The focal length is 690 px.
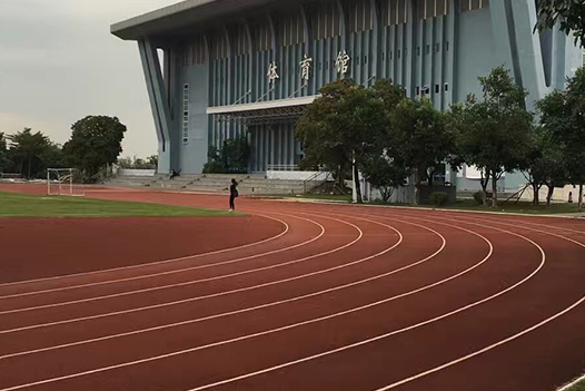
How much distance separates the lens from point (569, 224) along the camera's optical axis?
79.7ft

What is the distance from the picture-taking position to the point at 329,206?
119 ft

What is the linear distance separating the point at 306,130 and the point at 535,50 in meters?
15.1

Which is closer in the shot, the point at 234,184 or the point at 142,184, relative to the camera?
the point at 234,184

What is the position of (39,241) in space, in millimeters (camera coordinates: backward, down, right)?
(-17045, 1128, -6263)

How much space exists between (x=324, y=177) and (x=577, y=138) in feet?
102

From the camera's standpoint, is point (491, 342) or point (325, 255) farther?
point (325, 255)

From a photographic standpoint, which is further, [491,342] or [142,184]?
[142,184]

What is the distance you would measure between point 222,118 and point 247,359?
221 feet

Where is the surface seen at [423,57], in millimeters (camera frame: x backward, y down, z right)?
(-54382, -10818, 10238)

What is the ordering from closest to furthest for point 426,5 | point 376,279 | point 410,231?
point 376,279 → point 410,231 → point 426,5

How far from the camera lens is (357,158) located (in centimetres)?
4087

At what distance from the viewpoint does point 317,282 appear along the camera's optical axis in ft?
37.4

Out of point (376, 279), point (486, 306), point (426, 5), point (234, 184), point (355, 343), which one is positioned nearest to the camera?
point (355, 343)

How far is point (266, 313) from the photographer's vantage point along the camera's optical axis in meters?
8.85

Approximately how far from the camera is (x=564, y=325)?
27.3ft

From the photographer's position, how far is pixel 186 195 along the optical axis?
54772 millimetres

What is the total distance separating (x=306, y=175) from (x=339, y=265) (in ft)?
156

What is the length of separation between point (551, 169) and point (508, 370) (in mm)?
28963

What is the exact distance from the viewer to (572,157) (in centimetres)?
2943

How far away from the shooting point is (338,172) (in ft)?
158

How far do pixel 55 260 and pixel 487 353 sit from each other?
9.65 metres

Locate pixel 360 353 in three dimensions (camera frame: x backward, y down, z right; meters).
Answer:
(-6.98, 1.58, 0.68)
